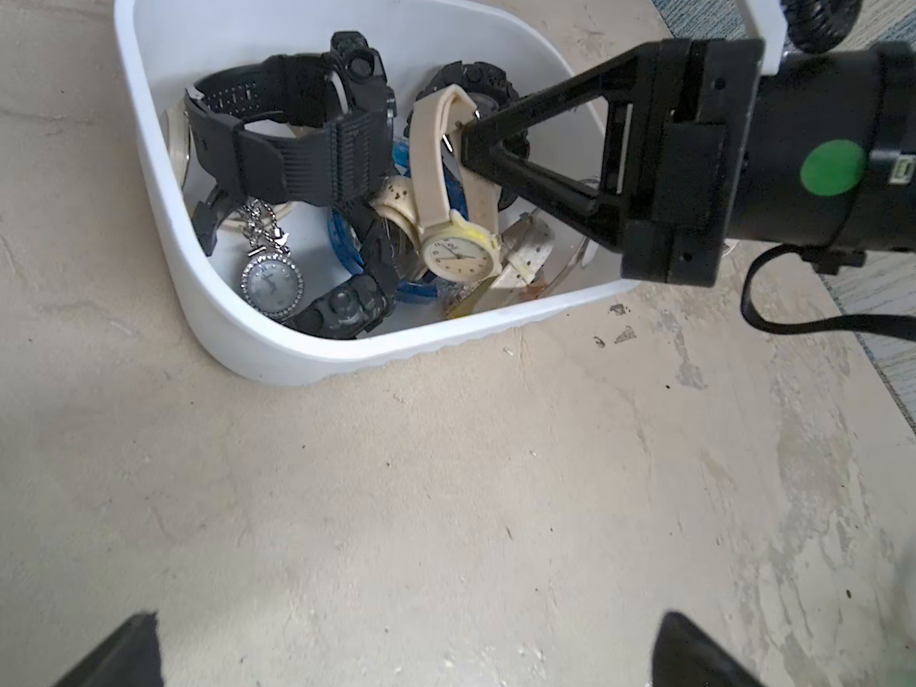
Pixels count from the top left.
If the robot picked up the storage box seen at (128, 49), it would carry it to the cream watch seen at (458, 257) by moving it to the right in the frame.
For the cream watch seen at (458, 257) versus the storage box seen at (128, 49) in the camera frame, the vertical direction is down.
